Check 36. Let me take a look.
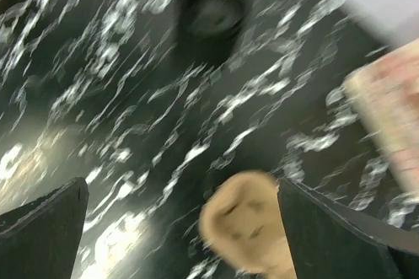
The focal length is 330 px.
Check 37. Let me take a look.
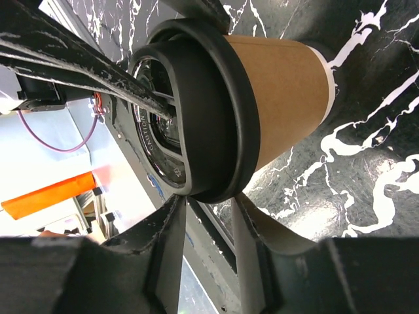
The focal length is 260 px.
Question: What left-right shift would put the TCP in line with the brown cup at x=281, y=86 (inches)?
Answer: That's 1.3 inches to the right.

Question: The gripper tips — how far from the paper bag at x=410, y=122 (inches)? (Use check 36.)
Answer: I estimate 15.7 inches.

